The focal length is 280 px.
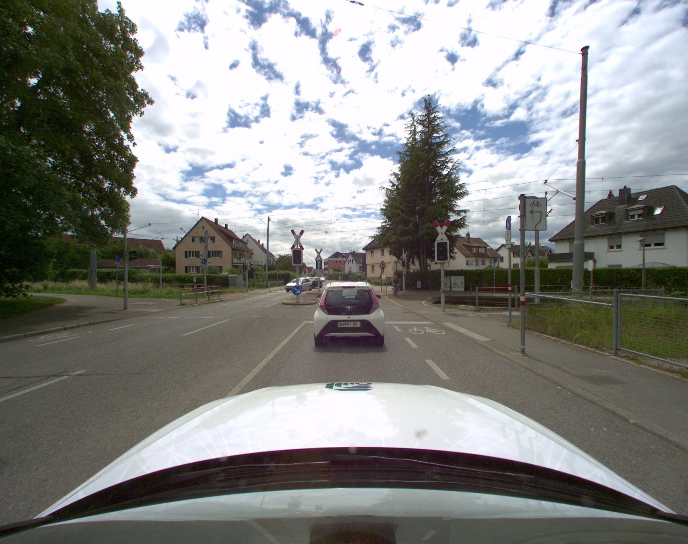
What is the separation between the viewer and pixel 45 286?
86.0 ft

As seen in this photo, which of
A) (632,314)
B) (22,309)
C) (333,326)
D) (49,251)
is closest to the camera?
(333,326)

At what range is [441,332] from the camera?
793cm

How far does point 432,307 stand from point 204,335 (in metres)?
11.8

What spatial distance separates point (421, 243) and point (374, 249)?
1087 inches

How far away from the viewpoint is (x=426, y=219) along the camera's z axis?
2599cm

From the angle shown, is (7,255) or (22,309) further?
(7,255)

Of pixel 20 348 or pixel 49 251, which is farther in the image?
pixel 49 251

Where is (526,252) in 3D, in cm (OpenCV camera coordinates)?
(4158, -434, 6484)

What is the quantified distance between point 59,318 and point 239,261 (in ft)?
148

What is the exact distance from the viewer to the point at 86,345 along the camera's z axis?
22.5ft

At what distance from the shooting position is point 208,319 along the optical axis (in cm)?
1099

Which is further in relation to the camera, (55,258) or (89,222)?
(55,258)

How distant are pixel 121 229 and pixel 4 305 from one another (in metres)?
5.68

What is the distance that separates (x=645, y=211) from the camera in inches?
1151

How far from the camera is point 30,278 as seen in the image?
13702 mm

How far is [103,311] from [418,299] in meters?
18.6

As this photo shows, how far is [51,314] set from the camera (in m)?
11.9

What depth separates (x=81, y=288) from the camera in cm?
2573

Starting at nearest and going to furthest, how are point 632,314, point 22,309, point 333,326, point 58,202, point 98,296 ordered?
point 333,326 → point 632,314 → point 58,202 → point 22,309 → point 98,296

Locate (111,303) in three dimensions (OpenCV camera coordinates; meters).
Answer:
(-13.85, 1.84, 17.01)

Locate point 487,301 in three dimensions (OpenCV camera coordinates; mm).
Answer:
(10795, 2177, 21450)

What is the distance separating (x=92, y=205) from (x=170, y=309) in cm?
790
